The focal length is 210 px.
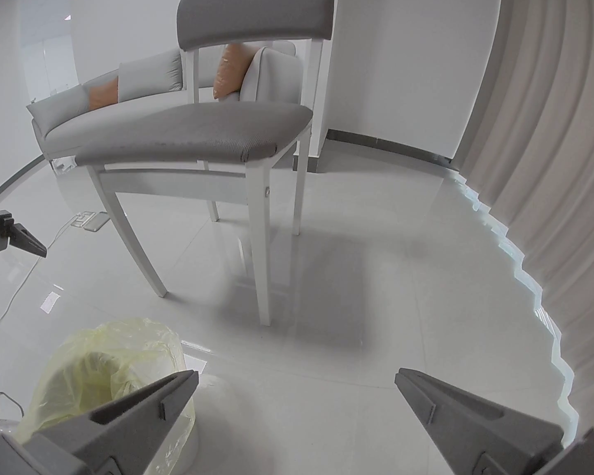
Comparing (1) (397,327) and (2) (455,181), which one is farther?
(2) (455,181)

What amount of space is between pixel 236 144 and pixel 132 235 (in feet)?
1.264

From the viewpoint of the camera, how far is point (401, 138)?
161.1cm

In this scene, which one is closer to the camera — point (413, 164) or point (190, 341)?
point (190, 341)

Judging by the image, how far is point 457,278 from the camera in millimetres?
688

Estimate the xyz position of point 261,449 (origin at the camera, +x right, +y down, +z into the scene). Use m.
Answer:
(-0.072, 0.416, 0.295)

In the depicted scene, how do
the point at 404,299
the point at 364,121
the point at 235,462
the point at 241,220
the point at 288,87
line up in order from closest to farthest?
the point at 235,462
the point at 404,299
the point at 241,220
the point at 288,87
the point at 364,121

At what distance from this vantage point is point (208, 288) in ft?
1.930

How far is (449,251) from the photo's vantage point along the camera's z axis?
0.802 m

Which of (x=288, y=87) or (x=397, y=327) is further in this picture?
(x=288, y=87)

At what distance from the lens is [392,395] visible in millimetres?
388

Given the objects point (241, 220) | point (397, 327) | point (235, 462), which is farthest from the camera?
point (241, 220)

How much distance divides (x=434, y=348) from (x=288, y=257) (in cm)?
52.5

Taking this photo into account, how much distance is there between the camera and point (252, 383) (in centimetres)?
40.1

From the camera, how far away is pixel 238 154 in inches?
8.83

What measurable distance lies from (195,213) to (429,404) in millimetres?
957

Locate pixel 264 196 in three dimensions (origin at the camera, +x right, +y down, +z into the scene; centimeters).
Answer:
(-4.3, -5.4, 27.9)

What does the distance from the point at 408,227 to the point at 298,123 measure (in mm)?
759

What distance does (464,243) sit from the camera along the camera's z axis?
33.82 inches

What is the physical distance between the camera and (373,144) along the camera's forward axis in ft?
5.589

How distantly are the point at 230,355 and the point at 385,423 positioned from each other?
39.6 cm

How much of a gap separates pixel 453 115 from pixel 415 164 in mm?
536

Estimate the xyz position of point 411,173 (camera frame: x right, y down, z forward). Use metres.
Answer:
(0.809, -0.477, 1.414)
